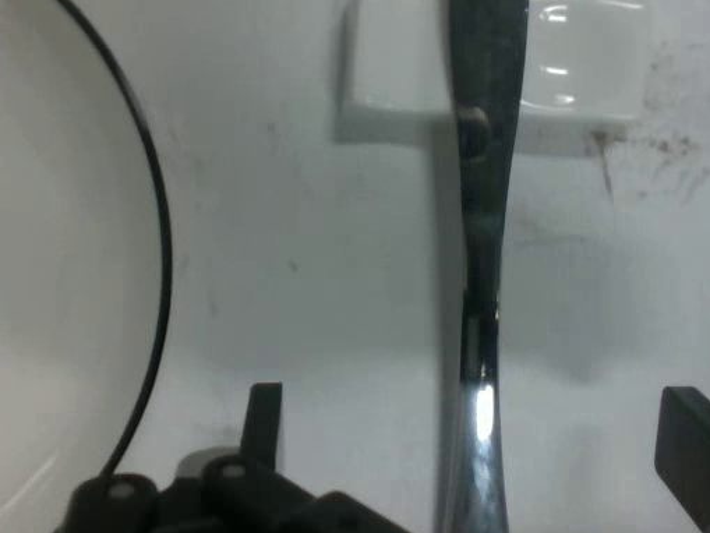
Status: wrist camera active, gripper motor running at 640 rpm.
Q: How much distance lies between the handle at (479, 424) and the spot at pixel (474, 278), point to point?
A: around 3.9 cm
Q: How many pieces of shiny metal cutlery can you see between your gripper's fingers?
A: One
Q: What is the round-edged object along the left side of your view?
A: It looks like a white plate with a black rim.
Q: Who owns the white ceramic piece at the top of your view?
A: I can't tell from the photo.
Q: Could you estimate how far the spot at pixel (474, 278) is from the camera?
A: around 22.1 cm
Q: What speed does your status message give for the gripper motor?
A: 640 rpm
